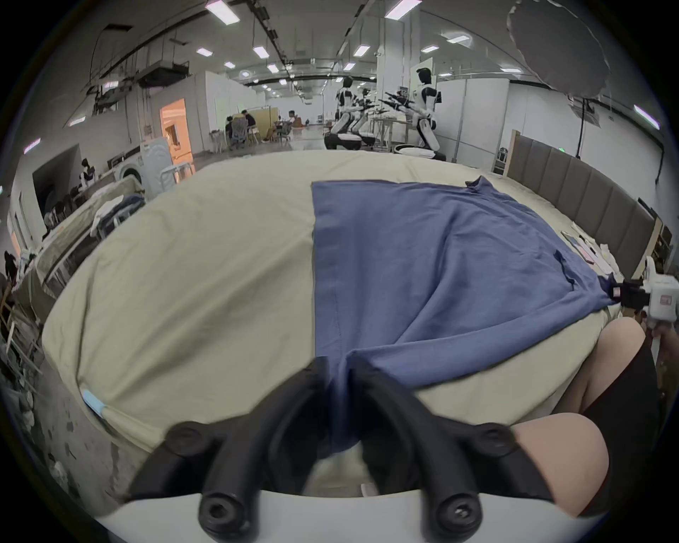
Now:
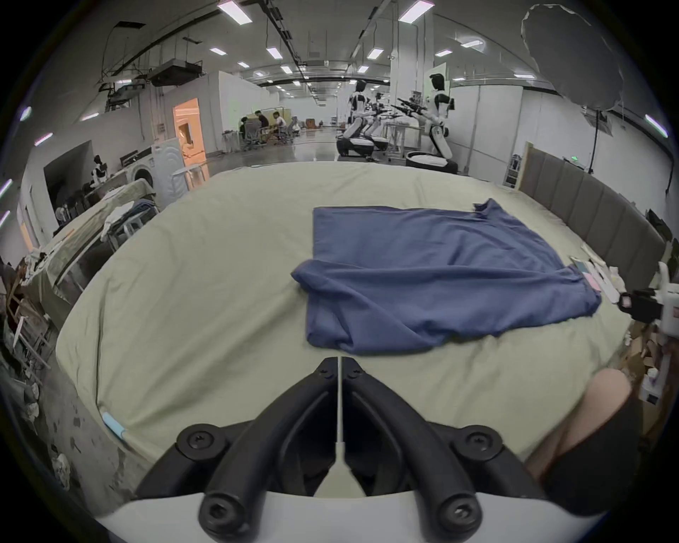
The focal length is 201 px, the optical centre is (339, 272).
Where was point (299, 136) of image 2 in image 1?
[286, 135]
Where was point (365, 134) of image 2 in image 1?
[352, 130]
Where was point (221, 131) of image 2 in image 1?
[208, 131]
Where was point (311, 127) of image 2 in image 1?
[297, 125]
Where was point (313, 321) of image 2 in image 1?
[322, 267]
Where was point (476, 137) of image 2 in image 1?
[463, 130]
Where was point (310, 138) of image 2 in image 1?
[297, 136]
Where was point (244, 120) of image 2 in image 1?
[230, 119]
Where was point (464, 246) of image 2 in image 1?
[461, 211]
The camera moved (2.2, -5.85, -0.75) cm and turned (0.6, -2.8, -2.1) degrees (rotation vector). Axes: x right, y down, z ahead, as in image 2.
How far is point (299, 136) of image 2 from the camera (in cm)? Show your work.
In image 1: (286, 135)
Lens distortion: too large to triangulate
Depth: about 615.1 cm
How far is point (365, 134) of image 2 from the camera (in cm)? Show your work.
In image 1: (352, 130)
Lens distortion: too large to triangulate
Depth: about 424.8 cm
